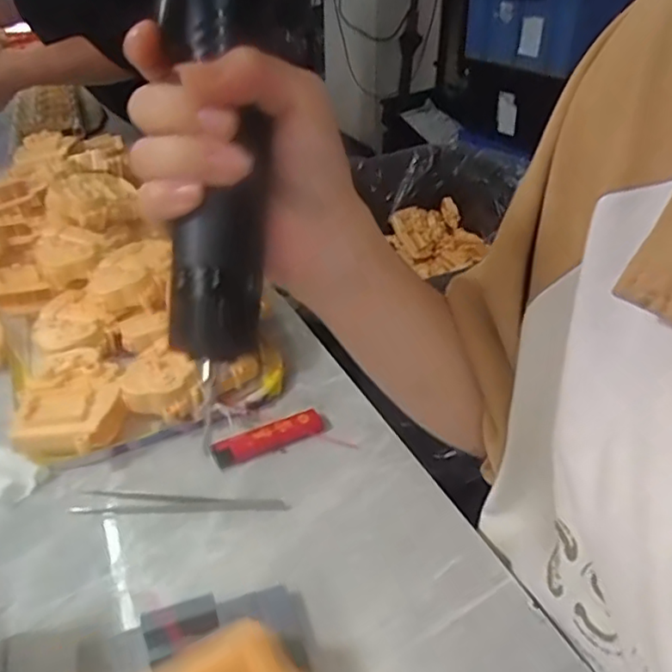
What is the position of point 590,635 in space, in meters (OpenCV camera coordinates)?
(0.113, 0.133, 0.292)

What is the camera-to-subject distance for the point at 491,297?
300mm

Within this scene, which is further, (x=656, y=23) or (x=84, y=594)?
(x=84, y=594)

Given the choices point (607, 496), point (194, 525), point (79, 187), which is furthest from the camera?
point (79, 187)

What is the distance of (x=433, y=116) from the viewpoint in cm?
247.0

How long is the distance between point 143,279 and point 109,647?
27.5 centimetres

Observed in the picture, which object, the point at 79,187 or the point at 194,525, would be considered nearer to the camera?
the point at 194,525

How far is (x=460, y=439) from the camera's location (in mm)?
356

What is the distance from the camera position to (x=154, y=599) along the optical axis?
0.335m

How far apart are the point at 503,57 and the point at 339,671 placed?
1.715 metres

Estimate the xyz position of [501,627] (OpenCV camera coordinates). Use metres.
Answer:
(0.083, 0.147, 0.327)

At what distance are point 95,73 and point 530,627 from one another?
2.740 feet

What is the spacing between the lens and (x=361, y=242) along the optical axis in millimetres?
251

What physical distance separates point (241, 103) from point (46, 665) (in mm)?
283

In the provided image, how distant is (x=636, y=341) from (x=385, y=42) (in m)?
2.729

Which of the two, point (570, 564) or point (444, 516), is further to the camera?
point (444, 516)

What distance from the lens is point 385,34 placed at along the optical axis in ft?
8.551

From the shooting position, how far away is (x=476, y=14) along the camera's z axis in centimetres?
169.7

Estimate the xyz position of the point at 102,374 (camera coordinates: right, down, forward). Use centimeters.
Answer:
(-17.5, 2.9, 44.2)

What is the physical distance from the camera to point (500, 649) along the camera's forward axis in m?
0.318

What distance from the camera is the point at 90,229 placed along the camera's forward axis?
0.549 meters

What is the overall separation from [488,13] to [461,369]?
1.670 meters

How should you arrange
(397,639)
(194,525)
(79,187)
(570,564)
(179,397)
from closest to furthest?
(570,564) < (397,639) < (194,525) < (179,397) < (79,187)
